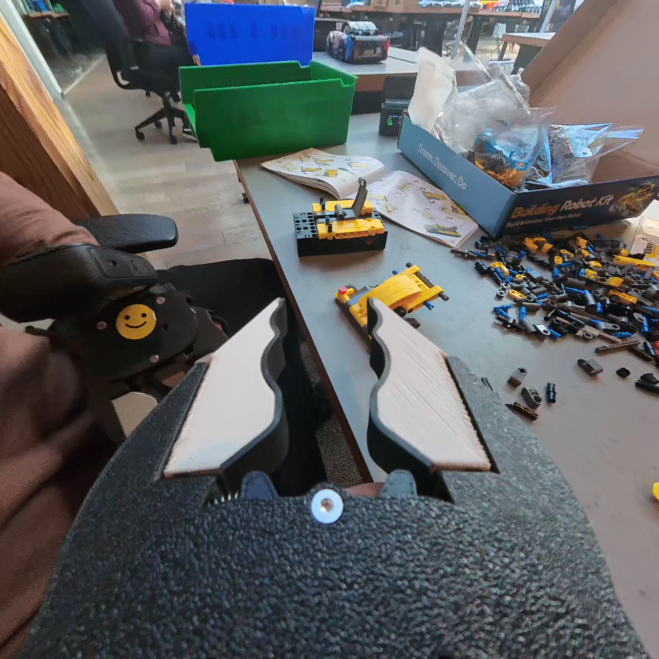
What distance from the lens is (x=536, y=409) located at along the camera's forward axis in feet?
0.677

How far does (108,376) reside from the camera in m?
0.186

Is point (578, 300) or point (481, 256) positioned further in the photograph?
point (481, 256)

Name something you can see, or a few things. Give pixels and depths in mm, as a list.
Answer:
- yellow smiley sticker (135,321): 194 mm
- green bin (267,107): 462 mm
- grey lever (360,198): 306 mm

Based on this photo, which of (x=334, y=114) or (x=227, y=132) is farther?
(x=334, y=114)

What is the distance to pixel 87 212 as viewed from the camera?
71.0cm

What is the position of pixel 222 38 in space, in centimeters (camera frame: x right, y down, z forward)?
(-23.9, -64.8, 61.5)

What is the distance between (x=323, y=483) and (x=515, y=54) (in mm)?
6276

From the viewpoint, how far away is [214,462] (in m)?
0.063

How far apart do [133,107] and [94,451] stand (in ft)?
15.371

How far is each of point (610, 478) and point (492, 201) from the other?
0.984ft

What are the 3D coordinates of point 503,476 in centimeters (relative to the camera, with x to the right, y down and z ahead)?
(3.8, 3.2, 6.1)

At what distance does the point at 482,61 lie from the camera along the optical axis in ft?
1.143

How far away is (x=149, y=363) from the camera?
0.192 m

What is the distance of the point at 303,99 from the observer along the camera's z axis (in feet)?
1.557

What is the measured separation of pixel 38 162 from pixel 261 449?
3.003 ft

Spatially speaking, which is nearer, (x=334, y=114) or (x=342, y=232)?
(x=342, y=232)

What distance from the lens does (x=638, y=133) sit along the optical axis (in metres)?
0.381
